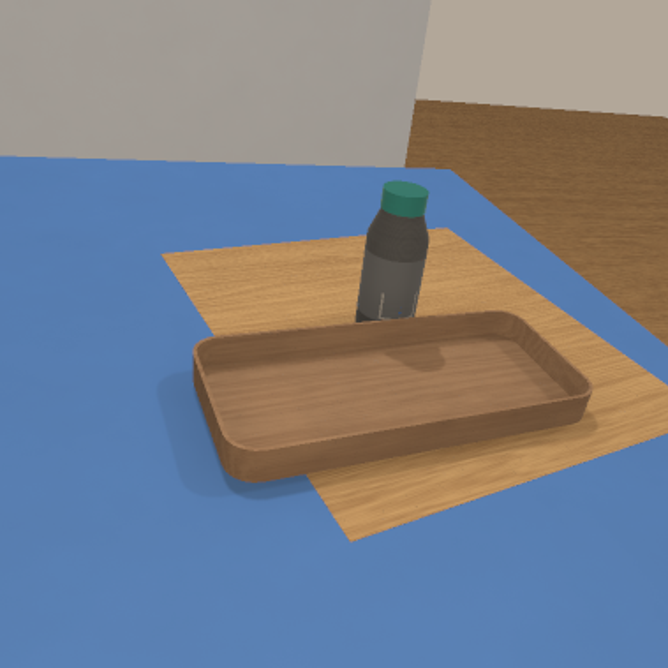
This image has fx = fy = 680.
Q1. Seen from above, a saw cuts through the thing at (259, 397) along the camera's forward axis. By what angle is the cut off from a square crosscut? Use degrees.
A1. 20 deg

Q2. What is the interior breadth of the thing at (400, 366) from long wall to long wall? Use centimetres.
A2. 10.4 cm

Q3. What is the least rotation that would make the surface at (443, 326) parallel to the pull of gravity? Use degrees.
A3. 0 deg

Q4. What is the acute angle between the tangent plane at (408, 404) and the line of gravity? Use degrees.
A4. 90 deg

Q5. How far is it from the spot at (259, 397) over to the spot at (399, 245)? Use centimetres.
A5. 13.3 cm

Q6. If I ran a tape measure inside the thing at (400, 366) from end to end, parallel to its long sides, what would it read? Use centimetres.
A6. 23.0 cm

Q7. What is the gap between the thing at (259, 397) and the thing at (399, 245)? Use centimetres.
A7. 0.5 cm

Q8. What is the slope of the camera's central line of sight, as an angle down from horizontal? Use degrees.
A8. 31 deg

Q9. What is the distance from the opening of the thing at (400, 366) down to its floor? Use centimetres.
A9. 1.9 cm

